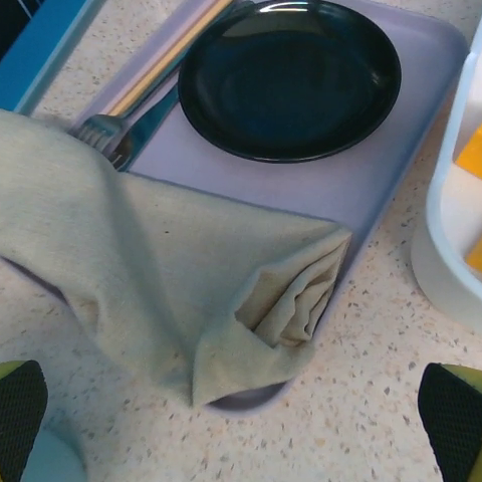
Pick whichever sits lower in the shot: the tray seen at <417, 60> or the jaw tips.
the jaw tips
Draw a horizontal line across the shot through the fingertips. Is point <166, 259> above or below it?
above
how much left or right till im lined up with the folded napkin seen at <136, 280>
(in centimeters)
4.9 cm to the left
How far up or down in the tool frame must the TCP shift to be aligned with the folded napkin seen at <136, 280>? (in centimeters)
3.6 cm down
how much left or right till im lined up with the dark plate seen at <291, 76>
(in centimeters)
4.1 cm to the right
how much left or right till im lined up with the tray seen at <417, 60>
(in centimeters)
13.3 cm to the right
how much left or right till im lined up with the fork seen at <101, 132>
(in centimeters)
9.3 cm to the left
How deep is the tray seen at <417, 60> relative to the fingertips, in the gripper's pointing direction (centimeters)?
24.4 cm
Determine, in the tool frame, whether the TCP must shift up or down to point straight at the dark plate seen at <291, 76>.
up
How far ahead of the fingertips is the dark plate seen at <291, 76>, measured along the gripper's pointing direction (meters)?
0.233 m
